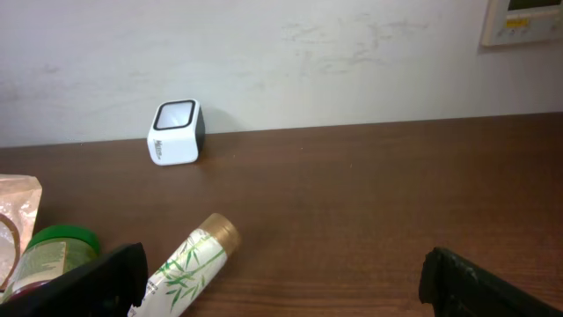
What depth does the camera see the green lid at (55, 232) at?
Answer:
293 mm.
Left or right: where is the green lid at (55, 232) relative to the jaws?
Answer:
Left.
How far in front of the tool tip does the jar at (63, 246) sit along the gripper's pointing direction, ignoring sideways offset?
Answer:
142 mm.
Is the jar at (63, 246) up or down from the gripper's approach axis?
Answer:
Down.
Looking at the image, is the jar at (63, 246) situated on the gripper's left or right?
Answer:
Left.
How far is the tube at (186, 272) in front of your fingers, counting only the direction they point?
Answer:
126 mm.
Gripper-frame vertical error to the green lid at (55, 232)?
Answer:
120 mm down.
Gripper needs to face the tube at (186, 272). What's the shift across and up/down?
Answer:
87 mm left and 138 mm down.
